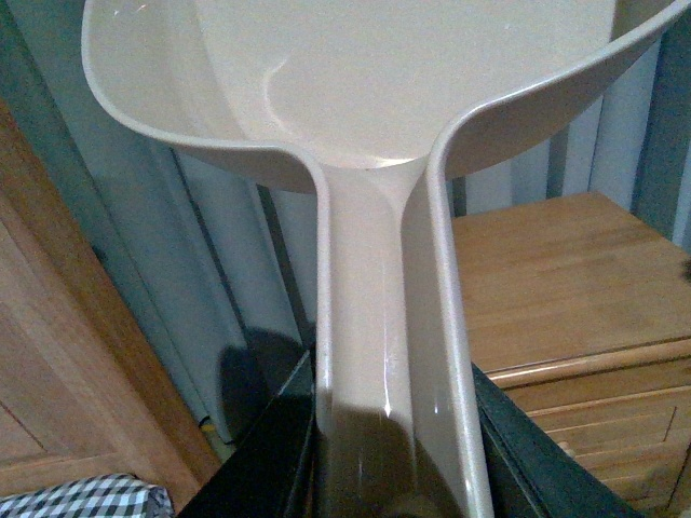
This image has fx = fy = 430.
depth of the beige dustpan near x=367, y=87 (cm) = 18.7
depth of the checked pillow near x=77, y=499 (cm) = 50.0
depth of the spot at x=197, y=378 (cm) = 98.8
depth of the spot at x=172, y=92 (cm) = 19.5
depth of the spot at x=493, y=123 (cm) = 9.6
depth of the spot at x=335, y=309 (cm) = 8.6
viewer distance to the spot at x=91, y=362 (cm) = 41.4
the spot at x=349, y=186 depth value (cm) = 10.7
